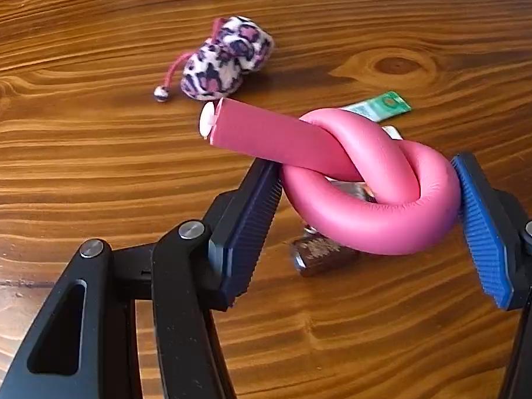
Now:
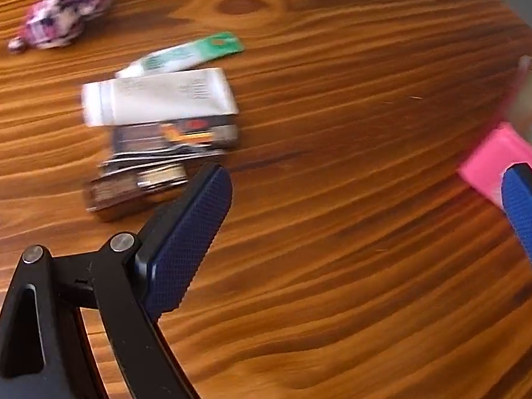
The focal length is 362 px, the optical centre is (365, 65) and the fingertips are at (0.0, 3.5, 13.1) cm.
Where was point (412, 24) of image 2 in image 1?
out of view
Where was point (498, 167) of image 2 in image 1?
out of view
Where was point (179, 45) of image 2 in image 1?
[353, 104]
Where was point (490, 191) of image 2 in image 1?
out of view
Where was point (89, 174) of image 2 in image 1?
[287, 231]
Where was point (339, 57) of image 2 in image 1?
[493, 115]
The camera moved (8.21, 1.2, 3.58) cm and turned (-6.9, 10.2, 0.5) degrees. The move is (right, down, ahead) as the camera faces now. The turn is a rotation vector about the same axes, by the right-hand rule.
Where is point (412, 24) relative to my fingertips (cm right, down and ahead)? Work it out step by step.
In image 1: out of view, so can't triangulate
Depth by eye ≈ 36.1 cm
Right of the camera = (x − centre x) × depth ÷ focal length = (412 − 365) × 36.1 ÷ 362 = 4.7 cm
Down from the camera = (y − centre y) × depth ÷ focal length = (24 − 65) × 36.1 ÷ 362 = -4.1 cm
From the fingertips = (right, down, depth) − fingertips = (4.7, -4.1, 36.1) − (0.0, 3.5, 13.1) = (4.7, -7.6, 23.0) cm
Between the fingers? no
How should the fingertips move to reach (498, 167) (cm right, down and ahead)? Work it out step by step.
In image 1: out of view, so can't triangulate
Depth by eye ≈ 21.8 cm
Right of the camera ≈ 8.7 cm
Down from the camera ≈ 6.6 cm
From the fingertips = (right, down, depth) − fingertips = (8.7, 6.6, 21.8) − (0.0, 3.5, 13.1) = (8.7, 3.1, 8.7) cm
Between the fingers? no
